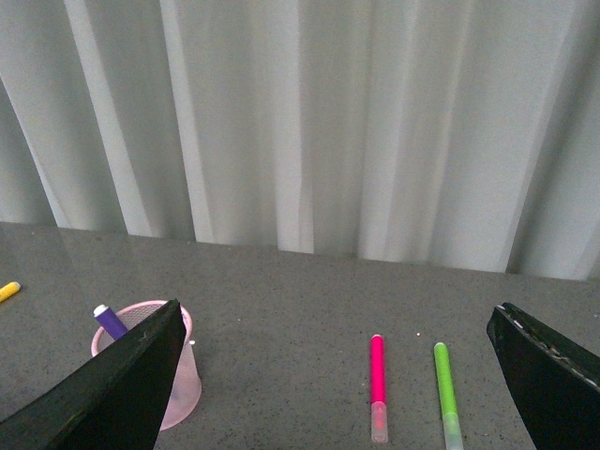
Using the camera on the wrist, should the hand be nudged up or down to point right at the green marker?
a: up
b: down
b
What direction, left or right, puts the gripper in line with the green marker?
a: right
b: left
a
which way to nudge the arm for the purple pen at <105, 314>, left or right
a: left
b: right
a
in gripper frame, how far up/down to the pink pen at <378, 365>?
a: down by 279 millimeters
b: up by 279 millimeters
a
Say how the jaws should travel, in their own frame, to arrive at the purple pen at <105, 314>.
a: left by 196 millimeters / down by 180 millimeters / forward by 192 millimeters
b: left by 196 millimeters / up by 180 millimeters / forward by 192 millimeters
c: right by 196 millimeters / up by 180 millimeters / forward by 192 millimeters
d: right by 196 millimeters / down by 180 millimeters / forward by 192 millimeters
a
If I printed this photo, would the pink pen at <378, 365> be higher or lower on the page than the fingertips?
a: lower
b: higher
a
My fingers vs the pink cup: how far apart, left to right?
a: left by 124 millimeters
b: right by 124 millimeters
a
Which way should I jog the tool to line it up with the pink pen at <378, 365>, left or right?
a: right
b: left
a
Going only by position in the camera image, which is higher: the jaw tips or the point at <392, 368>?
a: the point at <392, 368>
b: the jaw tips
b
